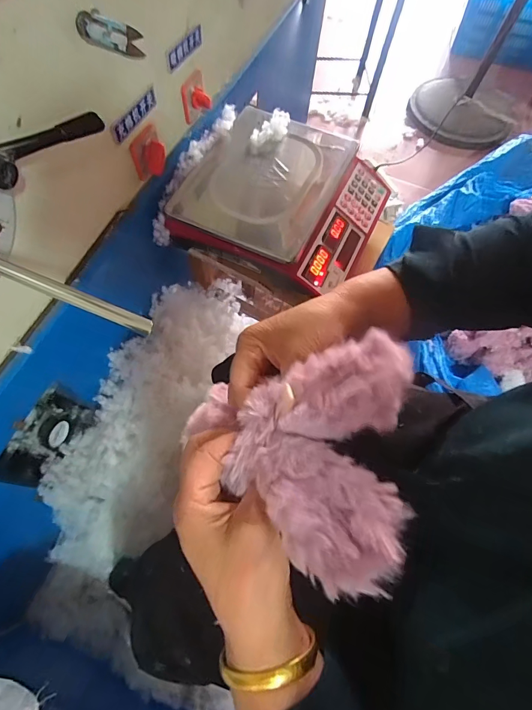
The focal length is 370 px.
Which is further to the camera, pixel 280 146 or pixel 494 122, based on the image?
pixel 494 122

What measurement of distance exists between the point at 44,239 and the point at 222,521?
0.409m

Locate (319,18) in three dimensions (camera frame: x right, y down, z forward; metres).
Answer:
(0.167, -1.048, 1.142)

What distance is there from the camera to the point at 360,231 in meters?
0.657

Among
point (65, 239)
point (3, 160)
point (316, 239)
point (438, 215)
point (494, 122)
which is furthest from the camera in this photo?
point (494, 122)

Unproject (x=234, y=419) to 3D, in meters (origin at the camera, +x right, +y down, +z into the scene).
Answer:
(-0.025, 0.051, 0.302)

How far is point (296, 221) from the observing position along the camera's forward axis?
0.629m

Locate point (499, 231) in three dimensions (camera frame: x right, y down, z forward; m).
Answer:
(0.198, -0.105, 0.317)

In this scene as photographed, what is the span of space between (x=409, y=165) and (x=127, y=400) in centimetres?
138.1

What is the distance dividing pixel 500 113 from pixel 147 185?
1625 millimetres

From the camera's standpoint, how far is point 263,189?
60.9cm

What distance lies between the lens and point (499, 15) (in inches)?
62.02

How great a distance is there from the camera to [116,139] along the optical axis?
492 mm

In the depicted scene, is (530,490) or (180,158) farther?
(180,158)

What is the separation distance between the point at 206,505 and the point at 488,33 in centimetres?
233.0

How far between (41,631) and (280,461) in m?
0.827

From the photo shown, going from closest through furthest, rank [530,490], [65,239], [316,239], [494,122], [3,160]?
[530,490] → [3,160] → [65,239] → [316,239] → [494,122]

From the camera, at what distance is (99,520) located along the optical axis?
0.620 m

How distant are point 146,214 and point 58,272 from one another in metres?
0.195

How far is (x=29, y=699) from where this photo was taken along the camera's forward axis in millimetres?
407

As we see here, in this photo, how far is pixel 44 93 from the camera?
1.225ft

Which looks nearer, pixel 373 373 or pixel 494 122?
pixel 373 373

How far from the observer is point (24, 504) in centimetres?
68.1
